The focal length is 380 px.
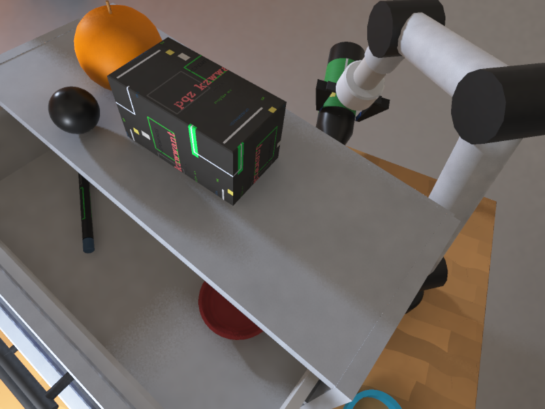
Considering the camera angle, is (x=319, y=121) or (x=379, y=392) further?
(x=319, y=121)

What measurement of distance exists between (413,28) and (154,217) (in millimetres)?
386

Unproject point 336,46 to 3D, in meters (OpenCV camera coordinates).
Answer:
(0.133, -0.329, 0.783)

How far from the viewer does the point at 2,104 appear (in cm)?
35.3

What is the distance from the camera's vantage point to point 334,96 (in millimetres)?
743

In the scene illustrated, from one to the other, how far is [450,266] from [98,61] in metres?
0.653

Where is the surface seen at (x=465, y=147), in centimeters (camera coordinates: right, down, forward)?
(20.2, -6.0, 39.3)

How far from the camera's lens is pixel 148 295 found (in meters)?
0.374

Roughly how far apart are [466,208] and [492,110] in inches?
5.43

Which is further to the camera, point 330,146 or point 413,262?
point 330,146

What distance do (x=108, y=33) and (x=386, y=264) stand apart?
293mm

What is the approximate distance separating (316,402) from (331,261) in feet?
0.394

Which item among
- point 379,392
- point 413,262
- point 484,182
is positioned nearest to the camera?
point 413,262

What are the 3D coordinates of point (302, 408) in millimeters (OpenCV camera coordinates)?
(30, 199, 365)

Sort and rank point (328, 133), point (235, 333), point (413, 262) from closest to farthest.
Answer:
point (413, 262), point (235, 333), point (328, 133)

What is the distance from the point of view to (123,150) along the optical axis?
0.329m

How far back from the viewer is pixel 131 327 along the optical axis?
0.356 m

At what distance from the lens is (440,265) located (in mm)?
555

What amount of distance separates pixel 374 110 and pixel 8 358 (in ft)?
2.123

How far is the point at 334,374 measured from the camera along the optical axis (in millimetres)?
245

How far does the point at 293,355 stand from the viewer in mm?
259

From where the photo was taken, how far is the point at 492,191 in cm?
170.3
